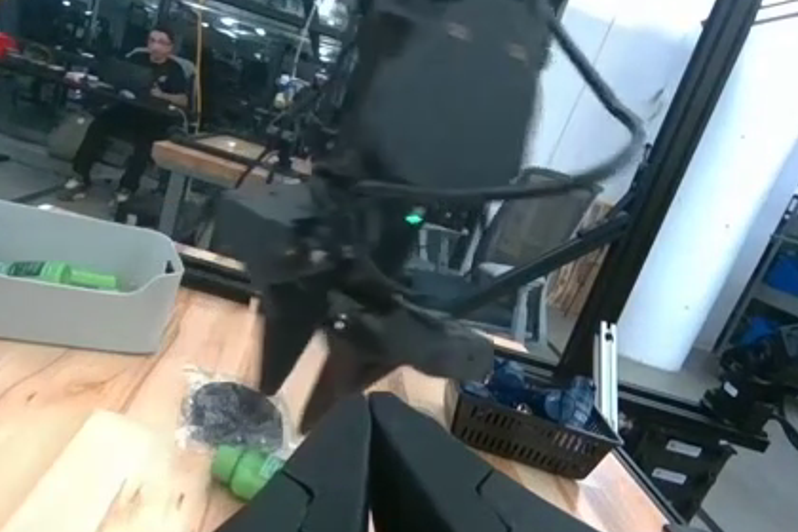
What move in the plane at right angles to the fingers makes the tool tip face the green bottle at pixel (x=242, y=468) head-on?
5.9 cm to the left; 18.1 cm down

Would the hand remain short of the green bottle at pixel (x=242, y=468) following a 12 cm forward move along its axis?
yes

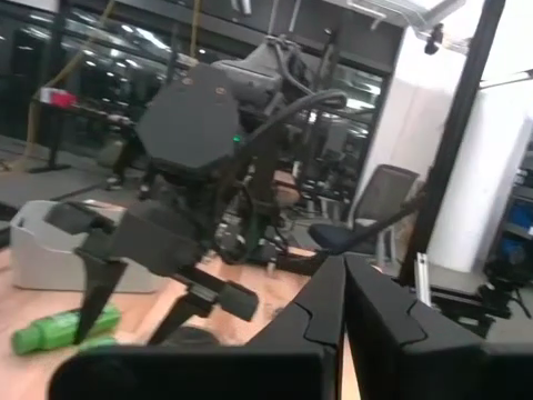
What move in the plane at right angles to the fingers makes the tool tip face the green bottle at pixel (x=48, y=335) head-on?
27.7 cm to the left; 19.1 cm down

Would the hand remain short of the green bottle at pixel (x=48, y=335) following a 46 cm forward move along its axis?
no

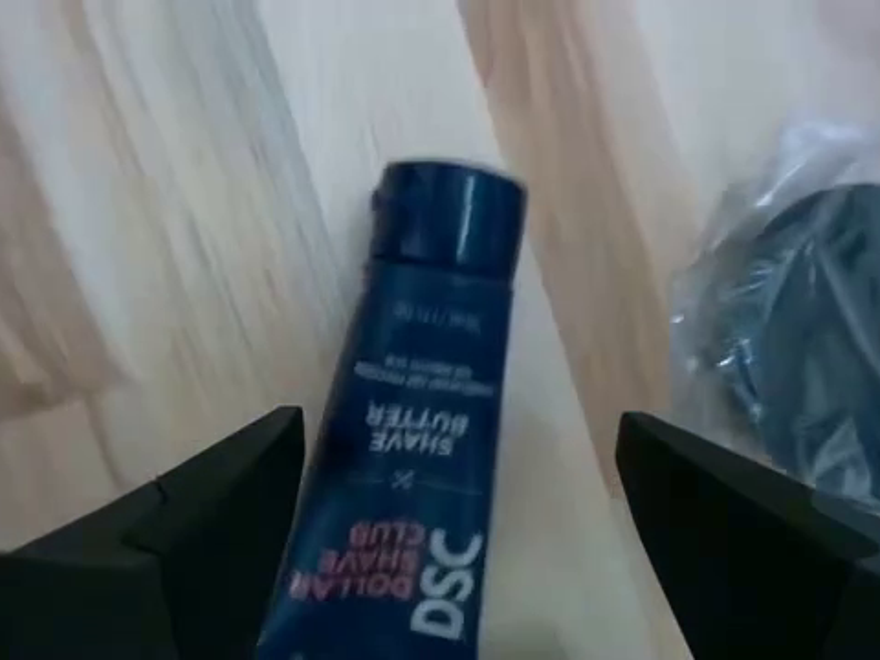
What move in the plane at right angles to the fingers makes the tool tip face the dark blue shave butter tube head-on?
1.5 cm to the left; 1.5 cm down

